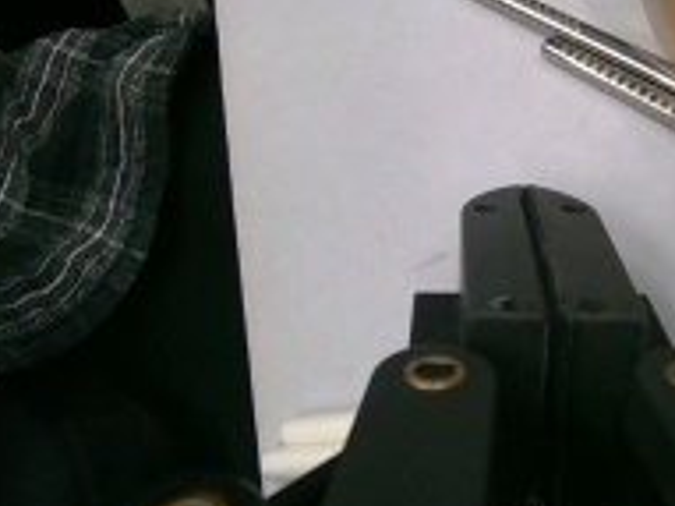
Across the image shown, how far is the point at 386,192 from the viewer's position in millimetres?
126

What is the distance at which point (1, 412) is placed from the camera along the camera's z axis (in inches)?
7.62

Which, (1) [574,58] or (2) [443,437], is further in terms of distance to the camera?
(1) [574,58]

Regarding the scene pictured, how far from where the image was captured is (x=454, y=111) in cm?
12.7

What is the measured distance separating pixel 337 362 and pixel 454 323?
0.035 metres

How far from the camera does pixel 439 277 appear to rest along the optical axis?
0.344 feet

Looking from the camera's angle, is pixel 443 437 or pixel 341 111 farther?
pixel 341 111

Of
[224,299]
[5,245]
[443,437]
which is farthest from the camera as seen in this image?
[5,245]

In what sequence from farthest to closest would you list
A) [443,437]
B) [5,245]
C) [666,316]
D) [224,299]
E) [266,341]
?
[5,245] > [224,299] > [266,341] > [666,316] > [443,437]

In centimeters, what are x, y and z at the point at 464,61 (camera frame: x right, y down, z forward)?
(2.2, -3.3, 13.0)

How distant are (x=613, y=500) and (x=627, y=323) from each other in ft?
0.057

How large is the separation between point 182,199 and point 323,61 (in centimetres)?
8.0

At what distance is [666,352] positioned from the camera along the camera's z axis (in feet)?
0.222

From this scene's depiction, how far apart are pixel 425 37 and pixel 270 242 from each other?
0.150 ft

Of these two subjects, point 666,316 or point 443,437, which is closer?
point 443,437

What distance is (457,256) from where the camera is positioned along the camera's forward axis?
10.5 centimetres

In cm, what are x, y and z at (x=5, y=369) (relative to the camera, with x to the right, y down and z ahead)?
(-7.4, 2.6, 18.9)

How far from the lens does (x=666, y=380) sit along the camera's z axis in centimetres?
6.3

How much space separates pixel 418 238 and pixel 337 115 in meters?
0.029

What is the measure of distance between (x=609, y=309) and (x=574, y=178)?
5.1 cm

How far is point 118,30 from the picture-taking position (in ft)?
0.740

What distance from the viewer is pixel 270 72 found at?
0.471 ft

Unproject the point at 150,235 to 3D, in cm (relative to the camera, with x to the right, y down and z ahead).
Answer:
(-4.7, -0.5, 20.8)
